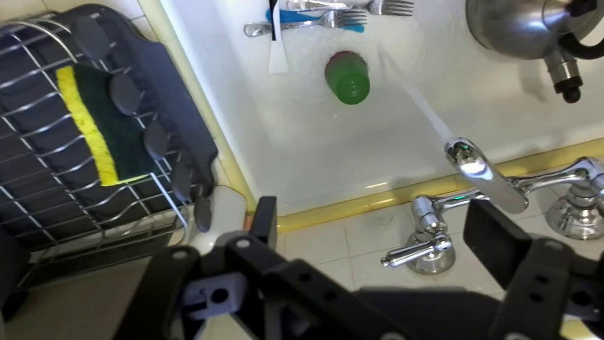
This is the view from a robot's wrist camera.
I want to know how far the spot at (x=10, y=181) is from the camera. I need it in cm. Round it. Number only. 55
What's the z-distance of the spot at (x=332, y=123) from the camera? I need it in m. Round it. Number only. 0.71
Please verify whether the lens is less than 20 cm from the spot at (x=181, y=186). no
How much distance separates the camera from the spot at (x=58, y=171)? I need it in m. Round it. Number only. 0.54
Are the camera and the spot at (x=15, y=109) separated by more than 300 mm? yes
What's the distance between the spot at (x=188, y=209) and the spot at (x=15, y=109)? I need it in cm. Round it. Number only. 26
